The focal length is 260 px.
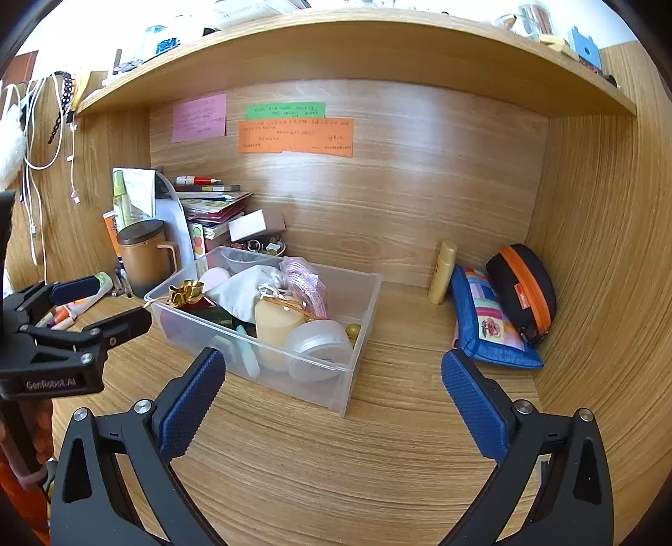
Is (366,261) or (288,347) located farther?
(366,261)

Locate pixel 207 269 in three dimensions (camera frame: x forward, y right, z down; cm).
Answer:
(36.1, -18.6, -1.5)

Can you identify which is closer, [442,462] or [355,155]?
[442,462]

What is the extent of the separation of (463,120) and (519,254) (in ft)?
0.698

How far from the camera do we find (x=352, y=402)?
247 millimetres

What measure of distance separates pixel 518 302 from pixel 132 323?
37.4cm

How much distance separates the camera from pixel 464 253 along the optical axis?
1.303 feet

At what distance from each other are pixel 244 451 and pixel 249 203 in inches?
15.93

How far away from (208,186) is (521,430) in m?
0.494

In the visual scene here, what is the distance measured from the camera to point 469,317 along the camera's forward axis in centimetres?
28.4

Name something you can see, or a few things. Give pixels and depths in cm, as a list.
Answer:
- blue patchwork fabric pouch [487,323]: 26.8 cm

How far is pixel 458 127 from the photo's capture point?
1.008 feet

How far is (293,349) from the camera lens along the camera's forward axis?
222 mm

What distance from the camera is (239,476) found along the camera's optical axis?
0.165 meters

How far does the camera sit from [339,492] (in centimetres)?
16.2

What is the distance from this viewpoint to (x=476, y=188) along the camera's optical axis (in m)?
0.345

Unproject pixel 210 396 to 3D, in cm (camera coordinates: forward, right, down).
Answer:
(8.7, -4.7, 4.6)

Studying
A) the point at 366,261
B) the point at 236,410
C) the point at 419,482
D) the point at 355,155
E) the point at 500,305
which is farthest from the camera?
the point at 366,261
